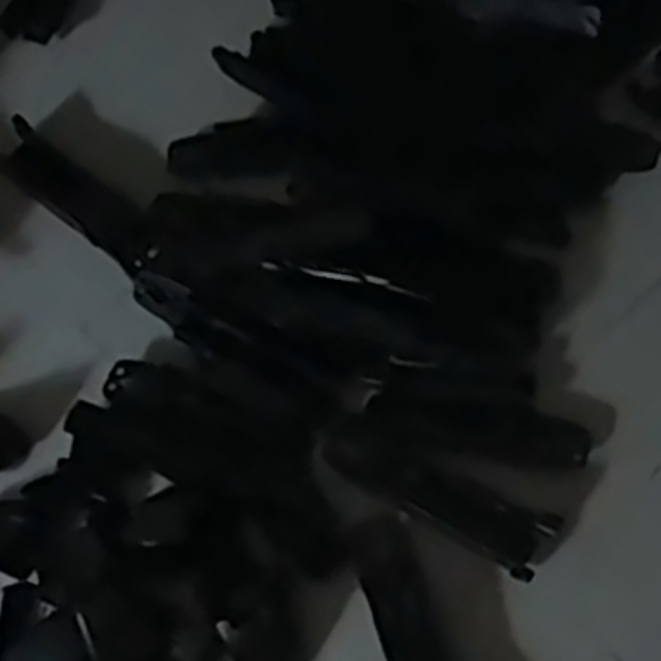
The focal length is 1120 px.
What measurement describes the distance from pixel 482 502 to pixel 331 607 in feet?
0.158

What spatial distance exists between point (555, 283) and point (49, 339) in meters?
0.149

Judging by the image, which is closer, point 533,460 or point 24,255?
point 533,460

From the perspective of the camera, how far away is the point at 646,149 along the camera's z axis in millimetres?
322

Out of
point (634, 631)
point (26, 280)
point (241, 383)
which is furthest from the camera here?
point (26, 280)

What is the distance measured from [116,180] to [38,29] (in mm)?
71

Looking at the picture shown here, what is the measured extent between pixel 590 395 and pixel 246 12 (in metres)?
0.171

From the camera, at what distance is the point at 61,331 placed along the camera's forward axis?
1.098ft

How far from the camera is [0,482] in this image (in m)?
0.313

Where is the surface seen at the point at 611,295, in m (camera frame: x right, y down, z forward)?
(0.081, -0.010, 0.317)

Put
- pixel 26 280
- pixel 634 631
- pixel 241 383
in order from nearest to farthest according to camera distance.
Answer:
pixel 634 631, pixel 241 383, pixel 26 280

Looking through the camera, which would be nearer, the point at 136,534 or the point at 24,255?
the point at 136,534

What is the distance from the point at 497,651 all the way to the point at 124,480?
4.33 inches

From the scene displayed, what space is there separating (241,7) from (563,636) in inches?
8.91

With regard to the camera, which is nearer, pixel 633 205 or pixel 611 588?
pixel 611 588

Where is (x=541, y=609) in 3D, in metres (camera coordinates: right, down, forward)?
(0.054, 0.071, 0.282)

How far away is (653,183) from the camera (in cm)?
32.6

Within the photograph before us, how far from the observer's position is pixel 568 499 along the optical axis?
29.2cm

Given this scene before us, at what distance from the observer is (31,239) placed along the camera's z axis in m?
0.349

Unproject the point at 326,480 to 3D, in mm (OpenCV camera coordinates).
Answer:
(-1, 41, 301)

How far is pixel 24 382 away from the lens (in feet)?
1.077

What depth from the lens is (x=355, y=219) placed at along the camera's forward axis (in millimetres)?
312

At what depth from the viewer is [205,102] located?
362mm
